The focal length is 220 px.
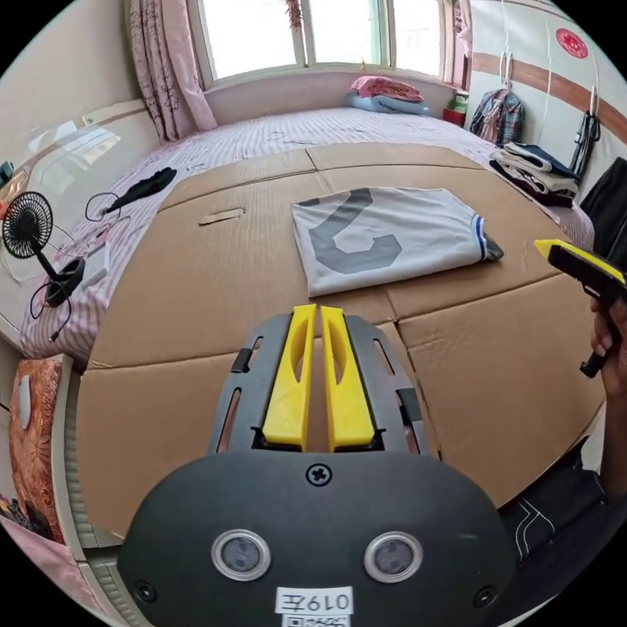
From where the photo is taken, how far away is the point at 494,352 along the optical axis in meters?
0.214

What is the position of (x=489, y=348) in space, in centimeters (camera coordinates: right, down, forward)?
(22.3, 4.6, 21.7)

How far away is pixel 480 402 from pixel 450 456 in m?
0.070

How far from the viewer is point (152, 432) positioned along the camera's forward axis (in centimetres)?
19.6

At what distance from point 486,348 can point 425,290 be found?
0.112 metres

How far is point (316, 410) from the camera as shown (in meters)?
0.208

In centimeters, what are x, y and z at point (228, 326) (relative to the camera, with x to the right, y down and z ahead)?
(-11.2, 1.7, 27.1)

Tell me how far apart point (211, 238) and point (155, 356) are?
0.817 feet

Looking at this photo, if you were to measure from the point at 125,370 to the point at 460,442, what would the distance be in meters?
0.445

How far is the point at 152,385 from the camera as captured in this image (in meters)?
0.229

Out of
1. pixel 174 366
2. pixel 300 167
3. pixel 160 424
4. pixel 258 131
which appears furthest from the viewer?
pixel 258 131

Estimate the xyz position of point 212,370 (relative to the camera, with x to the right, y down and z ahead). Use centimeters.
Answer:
(-12.1, 6.9, 23.8)

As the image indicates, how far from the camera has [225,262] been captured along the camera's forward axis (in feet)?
1.120

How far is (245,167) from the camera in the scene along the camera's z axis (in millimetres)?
600

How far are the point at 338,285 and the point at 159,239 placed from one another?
453 mm

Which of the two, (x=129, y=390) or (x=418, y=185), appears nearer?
(x=129, y=390)

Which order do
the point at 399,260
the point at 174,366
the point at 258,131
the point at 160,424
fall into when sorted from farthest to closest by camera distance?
the point at 258,131 → the point at 399,260 → the point at 174,366 → the point at 160,424

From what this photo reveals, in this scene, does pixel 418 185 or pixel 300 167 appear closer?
pixel 418 185

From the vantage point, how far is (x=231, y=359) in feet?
0.801

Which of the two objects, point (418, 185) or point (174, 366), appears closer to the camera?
point (174, 366)

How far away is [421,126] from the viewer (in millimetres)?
1036

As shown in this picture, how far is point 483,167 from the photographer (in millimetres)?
572

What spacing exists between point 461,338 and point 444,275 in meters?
0.102
